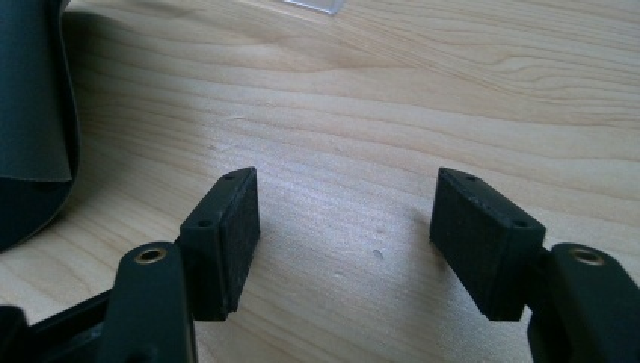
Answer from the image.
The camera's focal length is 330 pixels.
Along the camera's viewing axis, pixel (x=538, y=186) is 0.120 m out.
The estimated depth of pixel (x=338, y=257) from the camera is 0.107 m.
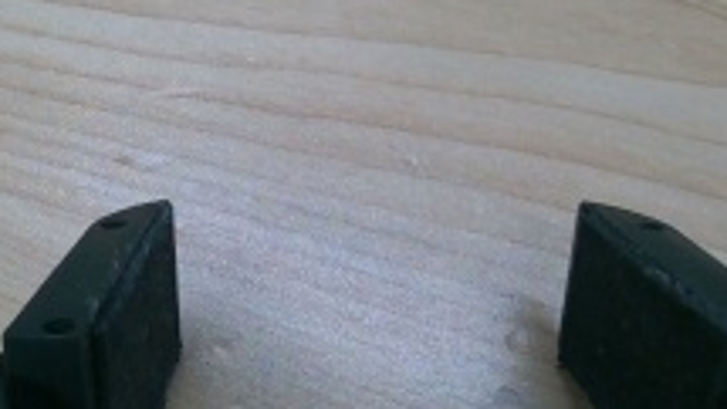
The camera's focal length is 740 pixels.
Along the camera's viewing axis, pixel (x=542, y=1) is 0.150 m out.
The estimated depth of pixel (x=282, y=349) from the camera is 0.109 m.
